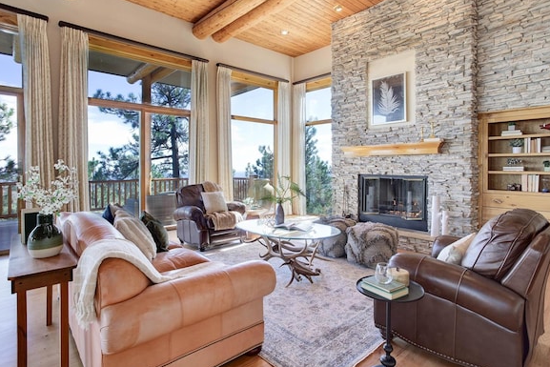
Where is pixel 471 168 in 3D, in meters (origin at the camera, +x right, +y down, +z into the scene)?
(2.76, -0.21, 4.26)

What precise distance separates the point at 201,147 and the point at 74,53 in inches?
92.8

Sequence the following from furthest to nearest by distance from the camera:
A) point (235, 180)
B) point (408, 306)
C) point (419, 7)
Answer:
point (235, 180)
point (419, 7)
point (408, 306)

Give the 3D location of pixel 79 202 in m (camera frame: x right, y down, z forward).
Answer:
(-2.87, 0.28, 4.62)

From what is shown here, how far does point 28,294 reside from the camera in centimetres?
310

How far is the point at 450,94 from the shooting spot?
4444mm

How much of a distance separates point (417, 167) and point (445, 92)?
1.16m

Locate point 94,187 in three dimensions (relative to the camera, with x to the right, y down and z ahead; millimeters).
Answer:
(-2883, 62, 5039)

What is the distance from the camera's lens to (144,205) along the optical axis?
5575 millimetres

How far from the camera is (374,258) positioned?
3690 millimetres

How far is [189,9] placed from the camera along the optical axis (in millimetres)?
5363

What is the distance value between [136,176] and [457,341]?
5.21 meters

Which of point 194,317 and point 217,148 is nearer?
point 194,317

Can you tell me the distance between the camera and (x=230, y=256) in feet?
14.0

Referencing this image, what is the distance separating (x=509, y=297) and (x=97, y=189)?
213 inches

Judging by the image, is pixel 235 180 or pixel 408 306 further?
pixel 235 180

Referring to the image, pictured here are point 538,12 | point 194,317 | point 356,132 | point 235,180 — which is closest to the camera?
point 194,317

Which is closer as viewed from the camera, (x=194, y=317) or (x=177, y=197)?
(x=194, y=317)

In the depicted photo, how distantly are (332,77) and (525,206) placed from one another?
3870mm

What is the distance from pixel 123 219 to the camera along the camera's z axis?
2.35m

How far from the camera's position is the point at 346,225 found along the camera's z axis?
4.27m

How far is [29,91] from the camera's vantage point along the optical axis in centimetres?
423

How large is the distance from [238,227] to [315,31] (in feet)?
14.9
